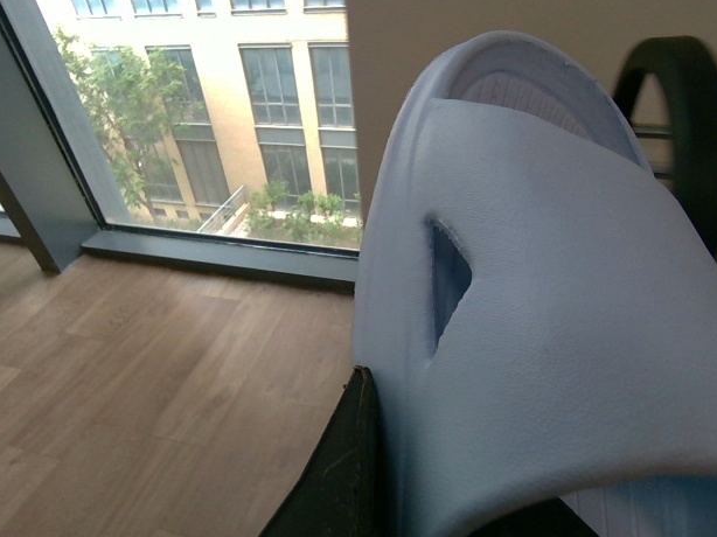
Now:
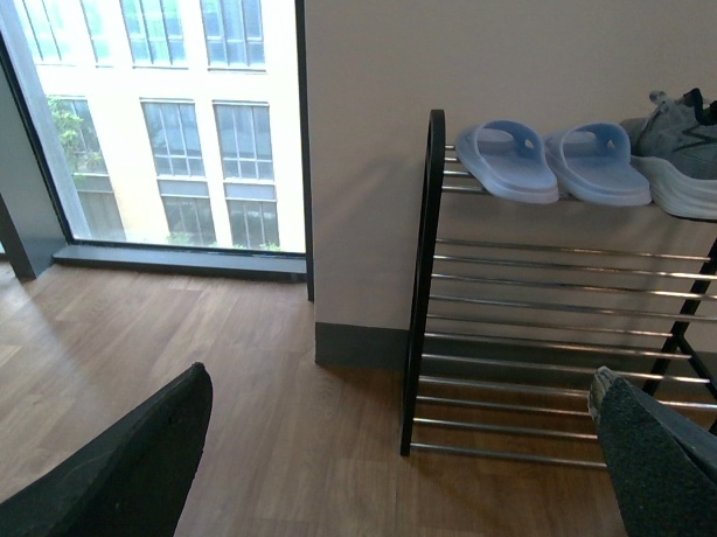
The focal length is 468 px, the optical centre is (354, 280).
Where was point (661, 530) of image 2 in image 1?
on the gripper
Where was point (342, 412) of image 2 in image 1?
hidden
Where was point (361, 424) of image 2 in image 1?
hidden
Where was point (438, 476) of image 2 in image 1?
out of view
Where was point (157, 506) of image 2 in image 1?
on the gripper
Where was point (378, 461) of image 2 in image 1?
hidden
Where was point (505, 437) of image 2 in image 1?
hidden
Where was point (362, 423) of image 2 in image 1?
hidden
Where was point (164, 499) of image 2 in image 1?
on the gripper
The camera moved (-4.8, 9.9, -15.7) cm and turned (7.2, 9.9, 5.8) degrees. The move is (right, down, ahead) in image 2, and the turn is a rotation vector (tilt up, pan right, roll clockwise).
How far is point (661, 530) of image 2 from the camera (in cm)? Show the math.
Match in image 1: it moves with the camera, so can't triangulate
Depth by eye ≈ 7.8 cm
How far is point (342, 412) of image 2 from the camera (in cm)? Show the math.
Match in image 1: hidden, so can't triangulate
Depth by eye ≈ 87.7 cm
